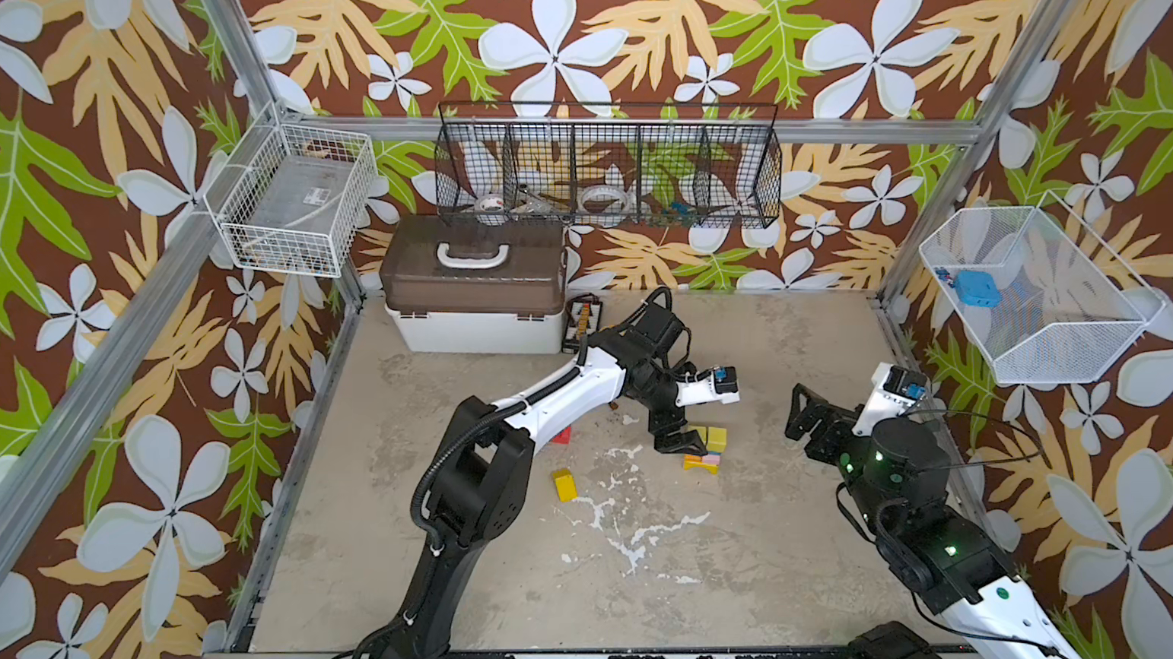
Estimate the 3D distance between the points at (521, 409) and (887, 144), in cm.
84.7
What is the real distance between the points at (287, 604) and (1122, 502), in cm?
115.4
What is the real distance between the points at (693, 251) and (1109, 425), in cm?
71.5
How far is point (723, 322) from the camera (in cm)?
118.7
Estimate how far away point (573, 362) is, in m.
0.661
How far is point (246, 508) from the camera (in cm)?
89.0
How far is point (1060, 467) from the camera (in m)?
0.800
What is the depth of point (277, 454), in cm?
97.3
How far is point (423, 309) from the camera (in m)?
1.007
